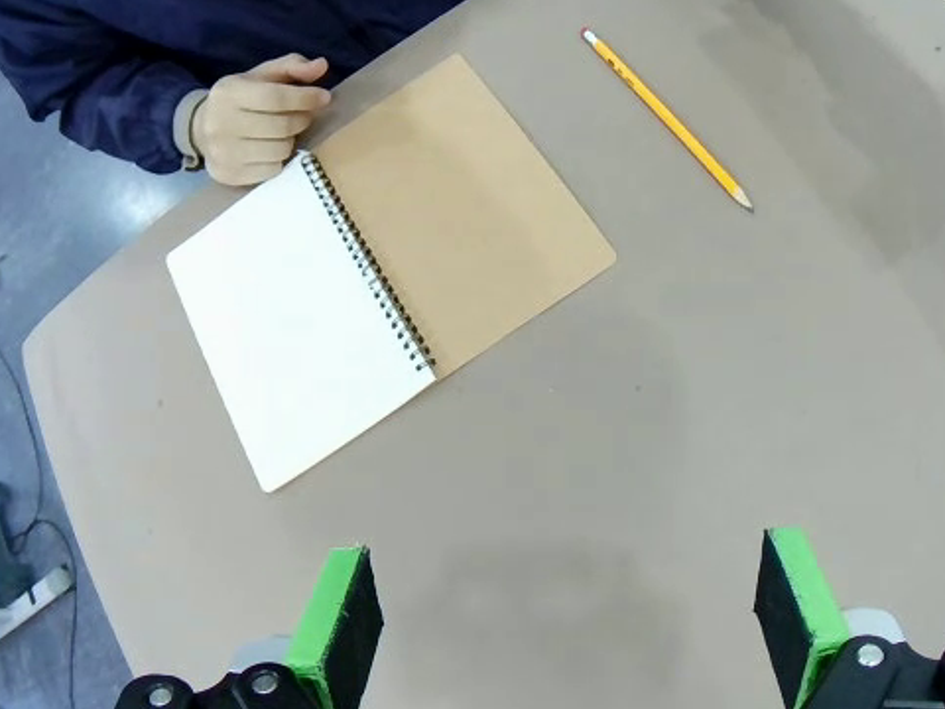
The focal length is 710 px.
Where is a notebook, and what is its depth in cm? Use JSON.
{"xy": [412, 241], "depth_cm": 47.4}
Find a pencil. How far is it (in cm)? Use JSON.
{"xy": [601, 48], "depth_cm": 47.6}
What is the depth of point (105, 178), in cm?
167.3
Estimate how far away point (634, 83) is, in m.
0.463
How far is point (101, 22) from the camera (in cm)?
49.0
